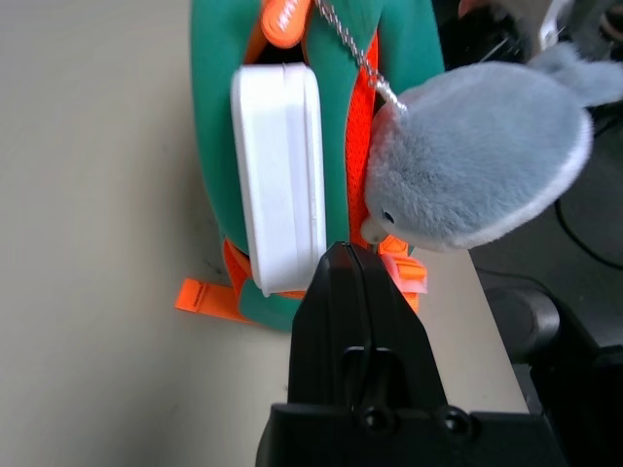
Can you estimate how far the grey plush charm at 477,157 is from the spot at pixel 163,273? (in millimeters) -> ~258 mm
What distance is the grey plush charm at 477,157 from the camera at? (in millimeters) -> ~118 mm
How far from the camera would you say the spot at pixel 339,262 is? (in millimeters) -> ~111 mm
How far is the spot at pixel 423,371 from me, looking through this camera? (in millimeters) -> ~80 mm
The spot at pixel 163,273 — depth? (in millimeters) -> ~305 mm
Estimate how far from the lens the spot at pixel 402,348 is. (in millimeters) -> ~85 mm
please estimate depth for the spot at pixel 70,362
(in millimeters) -> ~265 mm
